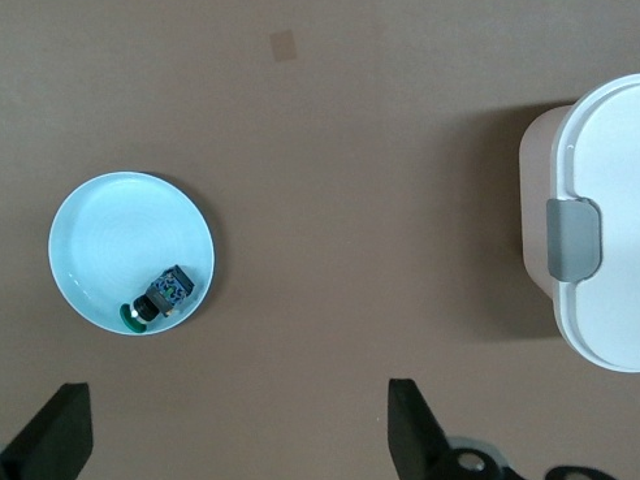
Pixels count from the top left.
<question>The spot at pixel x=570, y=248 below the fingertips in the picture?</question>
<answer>No.</answer>
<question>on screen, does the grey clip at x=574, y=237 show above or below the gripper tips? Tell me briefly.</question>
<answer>In the camera image, the grey clip at x=574, y=237 is above the gripper tips.</answer>
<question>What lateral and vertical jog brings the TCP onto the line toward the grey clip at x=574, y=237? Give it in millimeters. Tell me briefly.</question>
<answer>Roughly 235 mm right and 15 mm up.</answer>
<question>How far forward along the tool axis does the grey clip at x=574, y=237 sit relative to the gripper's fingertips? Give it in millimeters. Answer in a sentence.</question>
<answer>It's 214 mm.</answer>
